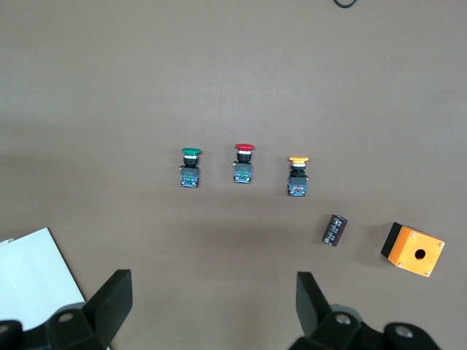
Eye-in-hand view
By how much should the gripper move forward to bring its tips level with the red-capped button at x=246, y=147? In mm, please.
Answer: Approx. 416 millimetres
Report the horizontal and vertical correction that brings the gripper in line with the red-capped button at x=246, y=147. In mm, please.
Answer: 38 millimetres right, 69 millimetres up
